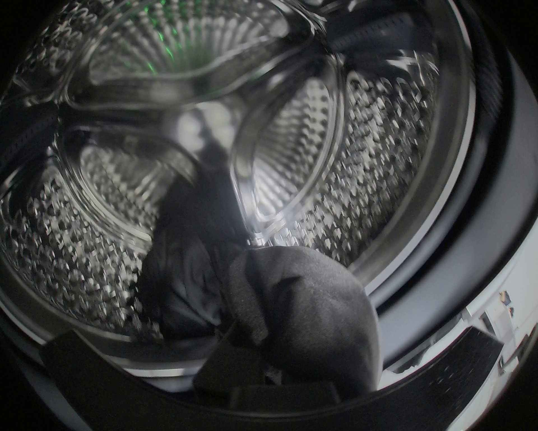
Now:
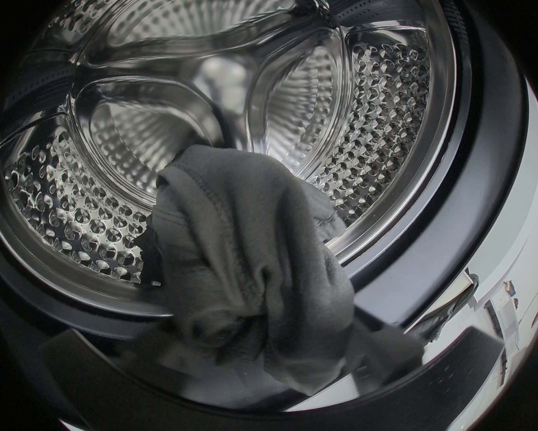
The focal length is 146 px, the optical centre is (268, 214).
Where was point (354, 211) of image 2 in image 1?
[340, 254]
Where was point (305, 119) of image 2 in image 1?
[297, 152]
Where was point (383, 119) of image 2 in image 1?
[377, 160]
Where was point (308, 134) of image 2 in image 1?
[299, 167]
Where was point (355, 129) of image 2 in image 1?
[347, 166]
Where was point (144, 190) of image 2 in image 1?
[136, 225]
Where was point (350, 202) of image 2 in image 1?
[337, 243]
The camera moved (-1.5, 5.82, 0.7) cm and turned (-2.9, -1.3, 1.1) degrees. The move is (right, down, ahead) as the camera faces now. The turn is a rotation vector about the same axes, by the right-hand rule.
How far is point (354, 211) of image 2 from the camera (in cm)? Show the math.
Match in image 1: (340, 254)
Lens distortion: too large to triangulate
Depth ~ 22.1 cm
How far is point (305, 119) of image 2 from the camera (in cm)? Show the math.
Match in image 1: (297, 152)
Lens distortion: too large to triangulate
Depth ~ 25.9 cm
